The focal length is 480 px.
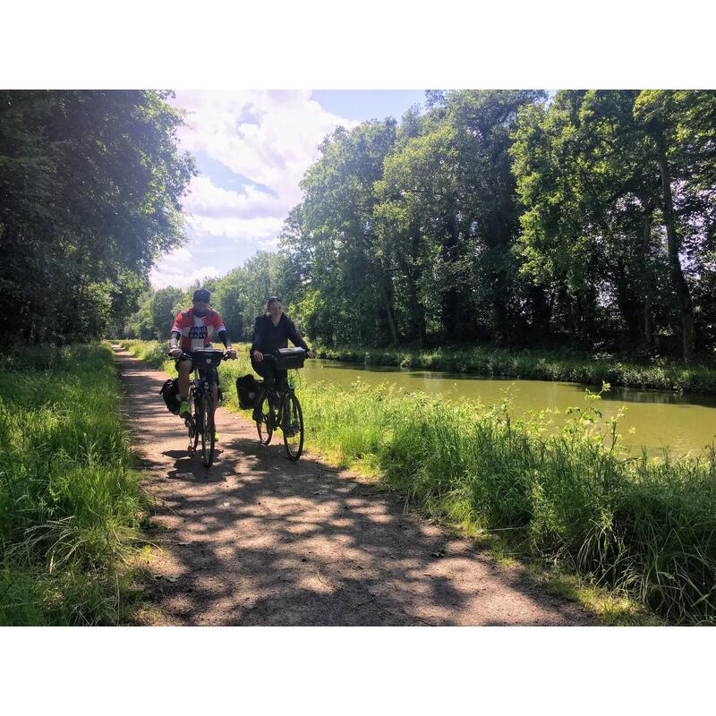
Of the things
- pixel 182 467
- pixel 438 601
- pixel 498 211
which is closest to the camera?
pixel 438 601

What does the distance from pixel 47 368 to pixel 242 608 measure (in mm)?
11673

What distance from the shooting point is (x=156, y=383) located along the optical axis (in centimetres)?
1686

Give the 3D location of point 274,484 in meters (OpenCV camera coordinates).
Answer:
(-0.88, 1.34, 5.05)

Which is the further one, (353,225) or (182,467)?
(353,225)

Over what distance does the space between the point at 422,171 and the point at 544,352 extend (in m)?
13.3

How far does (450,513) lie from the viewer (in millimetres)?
4090

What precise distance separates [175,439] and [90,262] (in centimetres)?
822

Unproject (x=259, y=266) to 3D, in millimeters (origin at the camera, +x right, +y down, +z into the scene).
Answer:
(-12795, -11977, 62500)

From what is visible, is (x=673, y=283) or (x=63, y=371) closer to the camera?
(x=63, y=371)

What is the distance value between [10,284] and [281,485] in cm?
817

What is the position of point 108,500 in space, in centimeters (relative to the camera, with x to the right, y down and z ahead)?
(-180, 103, 346)

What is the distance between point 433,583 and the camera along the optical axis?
2.98 metres

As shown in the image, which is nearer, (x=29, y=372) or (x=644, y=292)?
(x=29, y=372)

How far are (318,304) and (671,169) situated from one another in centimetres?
2916

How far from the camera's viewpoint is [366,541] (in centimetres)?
362

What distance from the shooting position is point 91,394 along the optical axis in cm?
770

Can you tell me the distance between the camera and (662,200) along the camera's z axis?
18047 mm

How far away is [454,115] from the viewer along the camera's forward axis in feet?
97.5

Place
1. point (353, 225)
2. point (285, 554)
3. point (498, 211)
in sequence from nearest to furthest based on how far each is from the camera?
point (285, 554) → point (498, 211) → point (353, 225)

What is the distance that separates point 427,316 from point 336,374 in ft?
38.9

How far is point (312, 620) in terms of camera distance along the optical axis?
2.53 metres

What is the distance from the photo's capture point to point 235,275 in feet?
190
